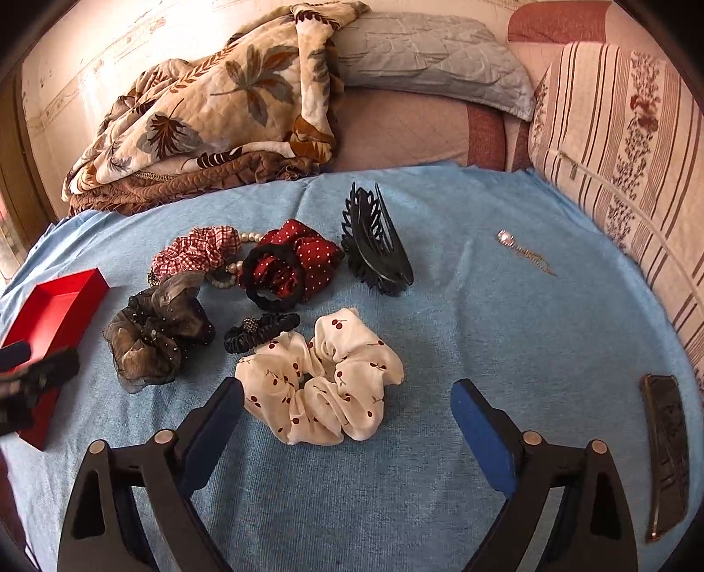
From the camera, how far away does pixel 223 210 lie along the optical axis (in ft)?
1.153

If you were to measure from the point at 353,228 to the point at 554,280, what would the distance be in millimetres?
211

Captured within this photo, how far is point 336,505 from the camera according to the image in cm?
11.7

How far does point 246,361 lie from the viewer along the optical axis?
0.142m

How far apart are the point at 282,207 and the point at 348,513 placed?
33.7cm

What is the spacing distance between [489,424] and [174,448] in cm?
10.1

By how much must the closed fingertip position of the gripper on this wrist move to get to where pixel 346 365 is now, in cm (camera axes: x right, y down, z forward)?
(-0.2, -0.4, 1.3)

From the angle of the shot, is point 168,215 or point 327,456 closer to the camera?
point 327,456

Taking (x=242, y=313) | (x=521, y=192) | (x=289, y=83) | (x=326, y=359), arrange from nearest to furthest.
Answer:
(x=326, y=359) < (x=242, y=313) < (x=289, y=83) < (x=521, y=192)

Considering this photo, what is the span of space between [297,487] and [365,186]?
371 mm

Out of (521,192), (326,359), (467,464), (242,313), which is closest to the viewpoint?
(467,464)

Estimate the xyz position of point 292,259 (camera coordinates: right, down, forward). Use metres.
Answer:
(-0.043, -0.035, 0.205)

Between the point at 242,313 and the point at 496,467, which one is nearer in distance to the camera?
the point at 496,467

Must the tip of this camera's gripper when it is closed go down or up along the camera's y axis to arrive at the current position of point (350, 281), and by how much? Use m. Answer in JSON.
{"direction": "up", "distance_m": 0.056}

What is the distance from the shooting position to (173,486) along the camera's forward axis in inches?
1.81

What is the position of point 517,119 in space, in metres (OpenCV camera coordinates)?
(0.341, -0.370, 0.366)

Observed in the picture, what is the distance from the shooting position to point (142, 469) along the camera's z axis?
48 mm

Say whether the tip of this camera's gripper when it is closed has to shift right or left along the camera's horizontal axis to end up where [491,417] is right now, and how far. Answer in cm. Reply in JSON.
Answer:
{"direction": "right", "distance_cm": 4.8}

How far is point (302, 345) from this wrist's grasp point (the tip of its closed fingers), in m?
0.046

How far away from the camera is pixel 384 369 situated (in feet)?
0.472

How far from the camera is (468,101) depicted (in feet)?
1.187

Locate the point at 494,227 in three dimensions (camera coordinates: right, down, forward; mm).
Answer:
(177, -93, 282)

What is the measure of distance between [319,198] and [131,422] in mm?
337

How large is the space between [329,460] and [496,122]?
598 mm

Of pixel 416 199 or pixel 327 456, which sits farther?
pixel 416 199

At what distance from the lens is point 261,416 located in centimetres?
13.7

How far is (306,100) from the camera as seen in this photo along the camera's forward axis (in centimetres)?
32.2
